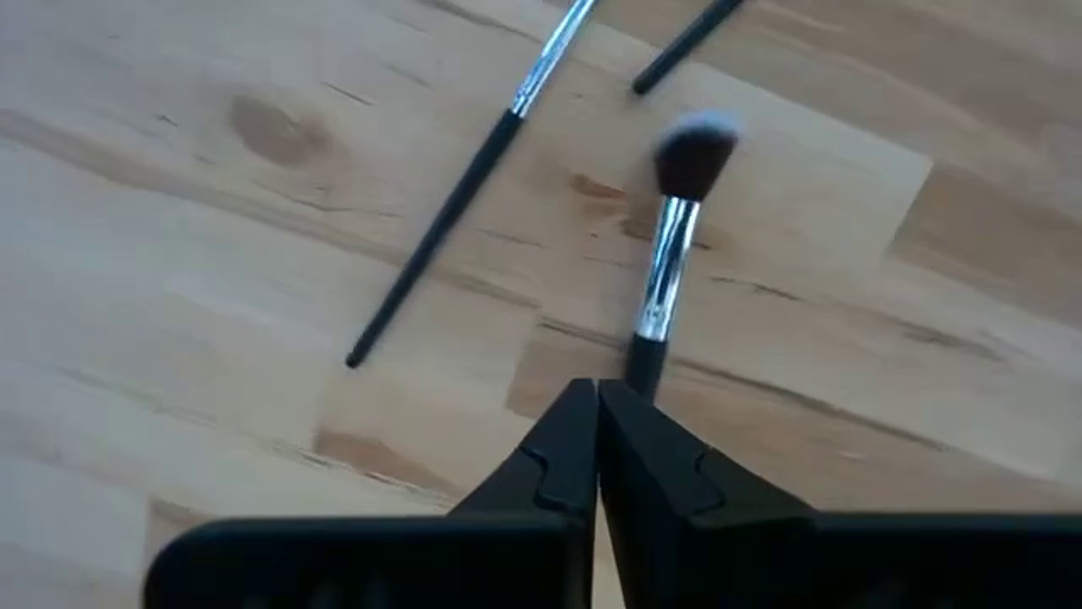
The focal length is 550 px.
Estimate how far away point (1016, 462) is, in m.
0.202
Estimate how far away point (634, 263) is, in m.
0.184
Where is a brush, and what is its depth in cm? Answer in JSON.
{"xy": [697, 144], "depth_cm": 15.9}
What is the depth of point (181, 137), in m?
0.175
